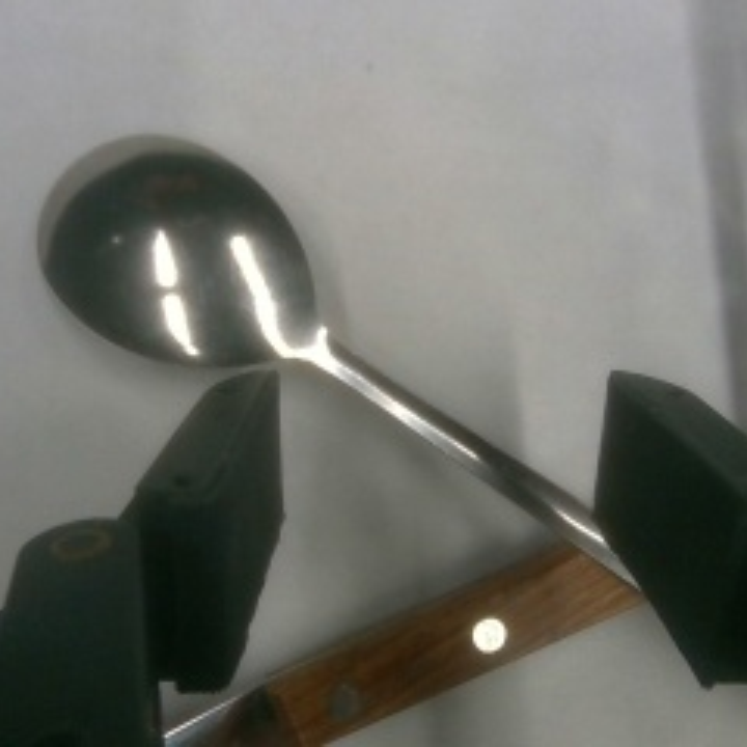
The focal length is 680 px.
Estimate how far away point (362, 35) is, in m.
0.128
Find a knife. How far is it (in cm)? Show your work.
Position in the image: (552, 596)
Edge pixels: (384, 624), (418, 701)
Apparent span = sqrt((418 - 384)**2 + (701 - 624)**2) = 84 px
Real span ~ 1.4 cm
Depth = focal length * real span / apparent span = 680 * 1.4 / 84 = 11.3 cm
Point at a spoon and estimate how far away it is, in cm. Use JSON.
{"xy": [175, 269], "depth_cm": 11.3}
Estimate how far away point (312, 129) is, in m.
0.126
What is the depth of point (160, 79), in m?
0.122
